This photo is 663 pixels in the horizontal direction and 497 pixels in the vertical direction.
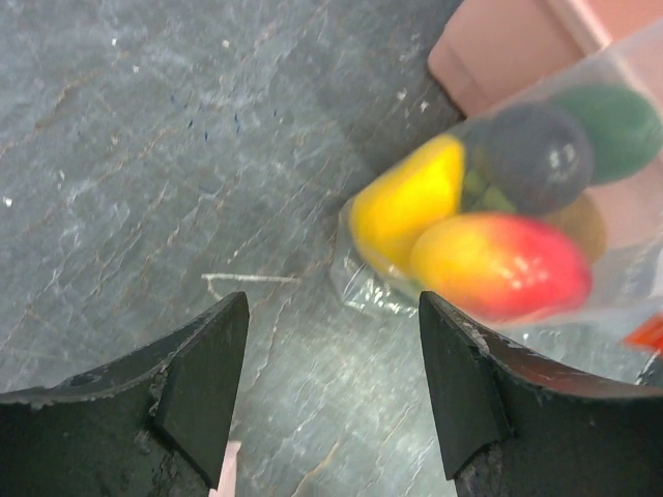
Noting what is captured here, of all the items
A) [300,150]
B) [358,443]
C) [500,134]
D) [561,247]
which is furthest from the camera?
[300,150]

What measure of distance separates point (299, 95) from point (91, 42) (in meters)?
0.152

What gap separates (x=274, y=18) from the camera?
1.115 feet

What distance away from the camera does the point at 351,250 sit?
0.319 meters

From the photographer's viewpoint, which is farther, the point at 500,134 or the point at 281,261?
the point at 281,261

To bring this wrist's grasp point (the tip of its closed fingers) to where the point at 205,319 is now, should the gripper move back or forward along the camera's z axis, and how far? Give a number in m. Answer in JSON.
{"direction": "back", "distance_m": 0.034}

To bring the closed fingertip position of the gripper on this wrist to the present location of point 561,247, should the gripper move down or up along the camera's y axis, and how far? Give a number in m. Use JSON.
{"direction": "up", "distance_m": 0.019}

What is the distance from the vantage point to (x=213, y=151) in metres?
0.295

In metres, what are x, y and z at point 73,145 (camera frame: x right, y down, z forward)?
(-0.173, -0.067, 0.261)

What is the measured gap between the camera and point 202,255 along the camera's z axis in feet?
0.906

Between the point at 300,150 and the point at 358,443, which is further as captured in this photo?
the point at 300,150

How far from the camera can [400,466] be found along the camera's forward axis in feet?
0.970

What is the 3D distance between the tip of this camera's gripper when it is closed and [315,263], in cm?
15.7

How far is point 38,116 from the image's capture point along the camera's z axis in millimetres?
257

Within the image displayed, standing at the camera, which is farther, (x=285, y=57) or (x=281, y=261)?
(x=285, y=57)

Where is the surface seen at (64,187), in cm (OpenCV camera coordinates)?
(-17.3, -3.8, 25.4)

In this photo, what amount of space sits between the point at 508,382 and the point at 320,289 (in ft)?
0.767

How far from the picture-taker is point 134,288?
25.6cm

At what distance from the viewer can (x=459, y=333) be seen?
10.1cm

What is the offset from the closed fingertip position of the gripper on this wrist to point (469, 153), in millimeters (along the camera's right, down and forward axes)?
(79, -74, 86)

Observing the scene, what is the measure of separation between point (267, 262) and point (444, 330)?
0.646ft

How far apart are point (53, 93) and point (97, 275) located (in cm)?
12.5

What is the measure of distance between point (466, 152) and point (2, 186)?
10.96 inches

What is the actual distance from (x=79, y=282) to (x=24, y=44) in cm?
16.3

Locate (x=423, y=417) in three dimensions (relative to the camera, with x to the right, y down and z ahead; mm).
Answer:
(66, 131, 311)

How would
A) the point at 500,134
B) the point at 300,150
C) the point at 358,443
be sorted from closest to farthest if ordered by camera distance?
the point at 500,134
the point at 358,443
the point at 300,150

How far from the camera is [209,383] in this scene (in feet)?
0.339
